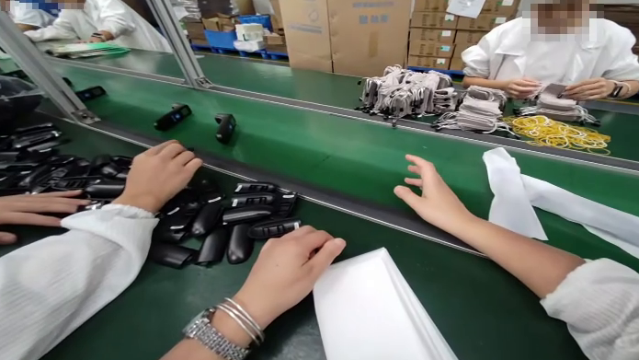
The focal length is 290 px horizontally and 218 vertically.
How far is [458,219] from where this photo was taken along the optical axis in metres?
0.34

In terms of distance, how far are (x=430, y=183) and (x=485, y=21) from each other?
3129mm

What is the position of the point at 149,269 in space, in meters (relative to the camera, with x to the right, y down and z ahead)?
(-0.202, 0.141, 0.412)

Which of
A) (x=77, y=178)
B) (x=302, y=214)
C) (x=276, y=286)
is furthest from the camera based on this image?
(x=77, y=178)

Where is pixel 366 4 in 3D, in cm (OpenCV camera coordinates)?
(17.1, -86.5, 98.3)

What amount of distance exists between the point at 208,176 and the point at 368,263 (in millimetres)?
349

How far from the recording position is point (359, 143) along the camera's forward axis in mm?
633

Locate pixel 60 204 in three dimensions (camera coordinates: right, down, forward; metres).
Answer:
(-0.378, 0.044, 0.509)

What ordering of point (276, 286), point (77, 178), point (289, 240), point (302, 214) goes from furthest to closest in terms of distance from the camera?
point (77, 178)
point (302, 214)
point (289, 240)
point (276, 286)

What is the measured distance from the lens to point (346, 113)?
2.446ft

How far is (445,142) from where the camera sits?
0.60 meters

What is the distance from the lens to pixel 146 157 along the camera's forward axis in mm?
474

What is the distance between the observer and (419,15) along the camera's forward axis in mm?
2466

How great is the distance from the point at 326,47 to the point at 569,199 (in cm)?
104.6

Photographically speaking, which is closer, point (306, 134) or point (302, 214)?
point (302, 214)

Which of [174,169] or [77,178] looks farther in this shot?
[77,178]

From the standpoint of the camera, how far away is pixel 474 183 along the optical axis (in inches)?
20.21

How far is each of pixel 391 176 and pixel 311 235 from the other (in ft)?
0.75

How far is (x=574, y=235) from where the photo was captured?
0.37 m

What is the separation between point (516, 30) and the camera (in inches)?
29.65

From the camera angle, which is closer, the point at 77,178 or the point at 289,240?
the point at 289,240

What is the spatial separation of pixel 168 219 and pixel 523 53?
3.628 ft

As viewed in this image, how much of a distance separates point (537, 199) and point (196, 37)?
5.67 meters
